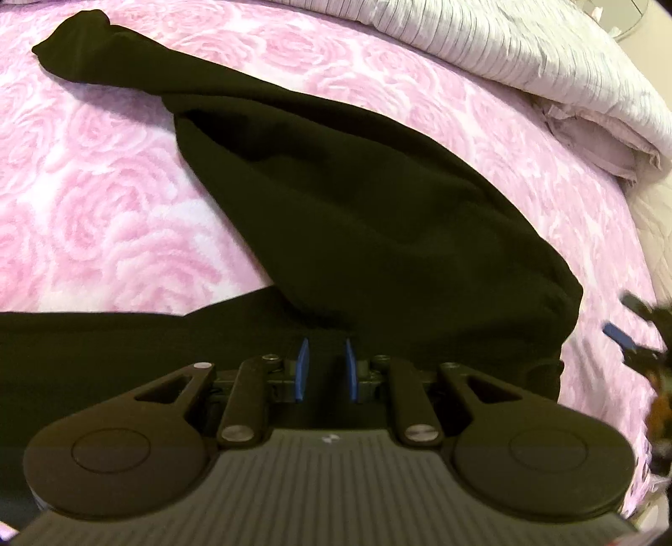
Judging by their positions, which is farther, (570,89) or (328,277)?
(570,89)

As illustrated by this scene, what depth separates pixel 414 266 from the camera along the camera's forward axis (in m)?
0.230

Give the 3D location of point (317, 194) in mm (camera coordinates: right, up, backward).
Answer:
(-10, 57, -240)

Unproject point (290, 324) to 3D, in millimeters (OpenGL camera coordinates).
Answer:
(-26, -36, -198)

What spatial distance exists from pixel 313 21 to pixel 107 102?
318mm

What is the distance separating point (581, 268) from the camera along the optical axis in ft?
1.211

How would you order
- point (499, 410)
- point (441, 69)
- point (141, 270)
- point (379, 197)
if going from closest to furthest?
1. point (499, 410)
2. point (141, 270)
3. point (379, 197)
4. point (441, 69)

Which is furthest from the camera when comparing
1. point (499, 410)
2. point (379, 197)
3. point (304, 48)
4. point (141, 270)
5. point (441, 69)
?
point (441, 69)

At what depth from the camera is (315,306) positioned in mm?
199

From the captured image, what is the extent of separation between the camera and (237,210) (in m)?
0.220

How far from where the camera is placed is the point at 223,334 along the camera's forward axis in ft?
0.605

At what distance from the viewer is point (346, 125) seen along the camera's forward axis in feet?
0.880

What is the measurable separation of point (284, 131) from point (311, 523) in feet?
0.828

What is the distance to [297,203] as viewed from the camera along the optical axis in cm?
22.1

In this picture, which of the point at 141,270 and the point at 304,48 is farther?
the point at 304,48

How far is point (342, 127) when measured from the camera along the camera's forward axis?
0.267 metres

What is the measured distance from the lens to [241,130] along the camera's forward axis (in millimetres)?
232

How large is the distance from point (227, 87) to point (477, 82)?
45.8cm

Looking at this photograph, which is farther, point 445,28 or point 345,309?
point 445,28

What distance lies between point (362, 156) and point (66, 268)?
0.258 metres

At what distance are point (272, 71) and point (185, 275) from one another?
0.247 metres

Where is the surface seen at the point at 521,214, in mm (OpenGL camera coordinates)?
(227, 63, -320)

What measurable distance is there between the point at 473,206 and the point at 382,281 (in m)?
0.152
